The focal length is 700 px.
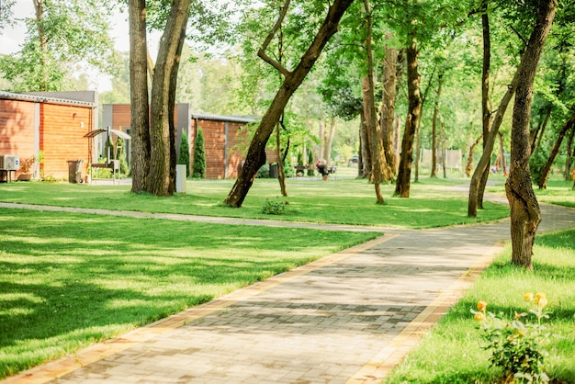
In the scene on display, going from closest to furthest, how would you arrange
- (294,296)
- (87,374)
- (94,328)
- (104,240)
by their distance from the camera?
(87,374) < (94,328) < (294,296) < (104,240)

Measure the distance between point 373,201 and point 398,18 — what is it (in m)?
6.56

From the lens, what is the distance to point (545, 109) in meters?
41.0

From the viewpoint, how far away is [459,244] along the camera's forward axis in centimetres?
1261

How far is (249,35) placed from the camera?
2542 cm

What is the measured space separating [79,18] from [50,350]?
5019cm

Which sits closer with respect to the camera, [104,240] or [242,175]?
[104,240]

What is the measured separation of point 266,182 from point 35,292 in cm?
3230

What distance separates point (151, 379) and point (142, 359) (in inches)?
19.9

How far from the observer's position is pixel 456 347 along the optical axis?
5496 mm

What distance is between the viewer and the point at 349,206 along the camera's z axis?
2141cm

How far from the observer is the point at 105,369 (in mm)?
4945

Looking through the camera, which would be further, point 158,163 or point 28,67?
point 28,67

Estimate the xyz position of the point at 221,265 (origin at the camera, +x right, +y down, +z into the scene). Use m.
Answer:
(-0.91, 1.01, 9.73)

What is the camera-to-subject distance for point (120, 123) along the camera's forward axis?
145ft

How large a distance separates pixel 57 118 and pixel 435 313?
29662 mm

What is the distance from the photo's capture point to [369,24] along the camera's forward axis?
66.3ft

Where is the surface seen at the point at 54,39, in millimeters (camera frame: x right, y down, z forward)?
(-16960, -11139, 51219)

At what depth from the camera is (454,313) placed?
671 centimetres

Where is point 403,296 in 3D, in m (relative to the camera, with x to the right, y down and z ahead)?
(1.28, 1.15, 7.73)

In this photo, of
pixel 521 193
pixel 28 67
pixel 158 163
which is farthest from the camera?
pixel 28 67

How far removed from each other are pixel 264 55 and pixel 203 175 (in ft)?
79.8

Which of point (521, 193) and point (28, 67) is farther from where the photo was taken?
point (28, 67)
